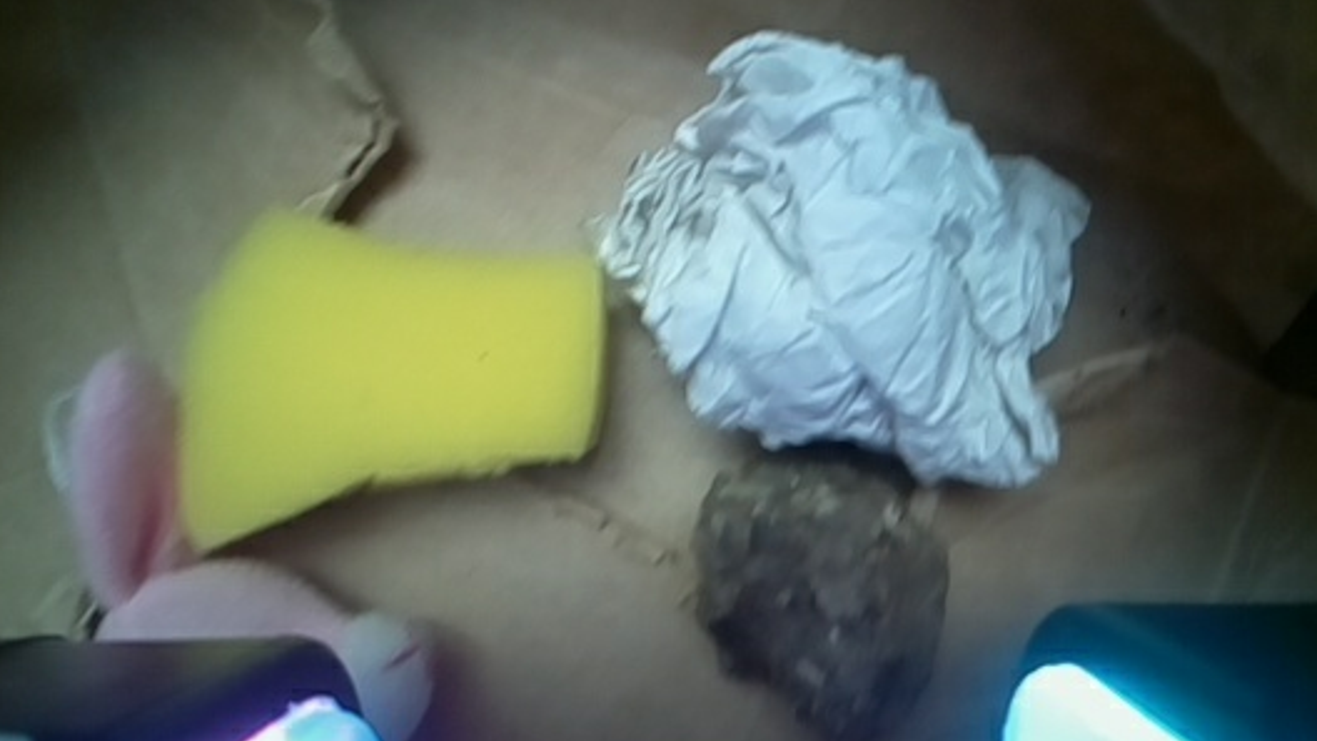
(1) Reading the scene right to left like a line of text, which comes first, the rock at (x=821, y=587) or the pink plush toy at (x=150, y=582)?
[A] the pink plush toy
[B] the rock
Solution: B
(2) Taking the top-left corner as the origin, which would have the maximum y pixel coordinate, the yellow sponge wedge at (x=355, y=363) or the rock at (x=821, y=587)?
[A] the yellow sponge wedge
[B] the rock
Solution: B
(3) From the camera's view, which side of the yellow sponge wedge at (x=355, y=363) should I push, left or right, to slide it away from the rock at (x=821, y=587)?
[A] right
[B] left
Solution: A
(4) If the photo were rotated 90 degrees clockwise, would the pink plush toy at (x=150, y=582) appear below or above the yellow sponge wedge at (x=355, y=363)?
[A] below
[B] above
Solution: B
